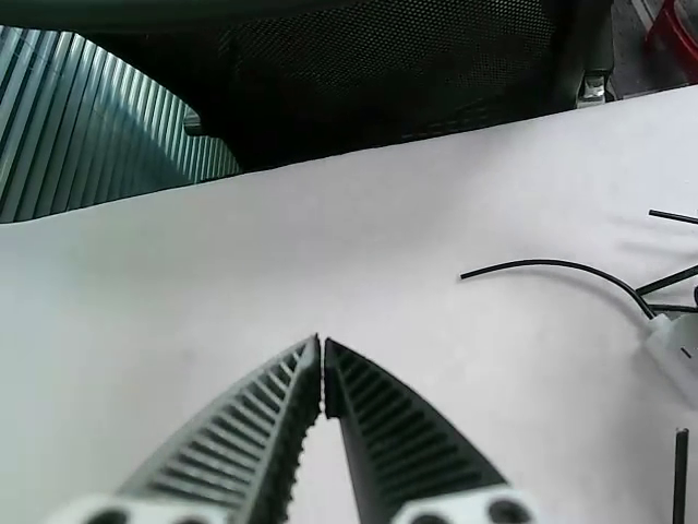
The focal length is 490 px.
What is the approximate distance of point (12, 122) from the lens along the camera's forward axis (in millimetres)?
670

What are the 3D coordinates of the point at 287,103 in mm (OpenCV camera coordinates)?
(-55, -143, 439)

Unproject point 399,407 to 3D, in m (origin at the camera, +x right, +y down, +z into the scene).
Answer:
(0.011, 0.030, 0.104)

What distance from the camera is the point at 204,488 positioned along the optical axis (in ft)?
0.260

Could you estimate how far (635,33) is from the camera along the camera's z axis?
120.8 cm

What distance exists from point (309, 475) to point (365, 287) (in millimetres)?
129

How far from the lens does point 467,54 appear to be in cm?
38.9

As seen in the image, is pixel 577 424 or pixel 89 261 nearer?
pixel 577 424

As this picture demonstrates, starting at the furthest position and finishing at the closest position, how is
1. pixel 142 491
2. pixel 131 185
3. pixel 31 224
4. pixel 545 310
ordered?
pixel 131 185, pixel 31 224, pixel 545 310, pixel 142 491

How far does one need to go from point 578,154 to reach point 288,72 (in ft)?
0.768

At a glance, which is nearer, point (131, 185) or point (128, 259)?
point (128, 259)

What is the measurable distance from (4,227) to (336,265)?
319 mm

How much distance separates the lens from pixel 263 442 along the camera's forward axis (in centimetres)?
9.0

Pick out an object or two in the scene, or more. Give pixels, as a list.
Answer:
- black cord (555, 263)

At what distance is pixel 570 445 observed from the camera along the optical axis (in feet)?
0.933

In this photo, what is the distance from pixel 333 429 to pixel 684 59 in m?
1.237

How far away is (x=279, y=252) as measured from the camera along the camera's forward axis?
38.0 centimetres

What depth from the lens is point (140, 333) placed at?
37.6cm
